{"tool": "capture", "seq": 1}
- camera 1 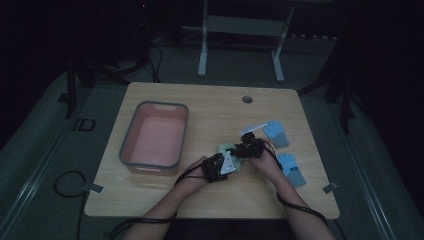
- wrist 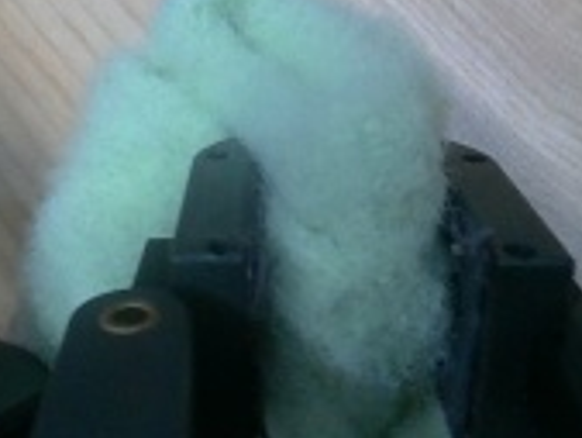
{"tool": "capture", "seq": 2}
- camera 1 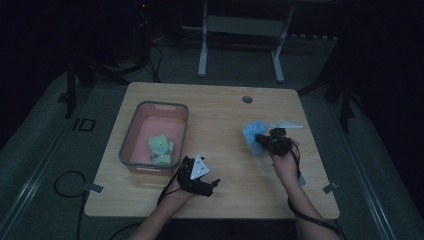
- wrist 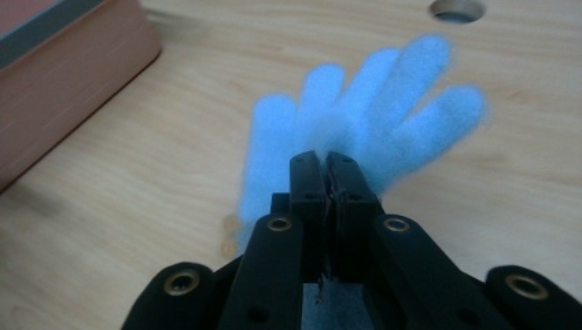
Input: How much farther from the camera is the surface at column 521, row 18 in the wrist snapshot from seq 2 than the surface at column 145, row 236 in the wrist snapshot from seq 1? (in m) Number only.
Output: 0.177
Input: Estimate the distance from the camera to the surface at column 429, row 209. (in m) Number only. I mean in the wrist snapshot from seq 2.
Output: 0.184
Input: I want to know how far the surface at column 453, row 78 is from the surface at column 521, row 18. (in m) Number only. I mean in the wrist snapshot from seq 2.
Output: 0.104
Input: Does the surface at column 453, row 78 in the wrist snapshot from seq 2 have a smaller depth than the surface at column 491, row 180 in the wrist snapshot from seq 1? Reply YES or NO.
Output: NO
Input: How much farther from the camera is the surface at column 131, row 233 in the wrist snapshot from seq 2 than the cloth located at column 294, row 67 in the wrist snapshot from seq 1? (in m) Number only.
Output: 0.118
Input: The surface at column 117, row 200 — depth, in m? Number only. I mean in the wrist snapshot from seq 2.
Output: 0.224
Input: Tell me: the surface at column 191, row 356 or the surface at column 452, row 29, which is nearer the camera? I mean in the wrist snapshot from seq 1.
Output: surface at column 191, row 356
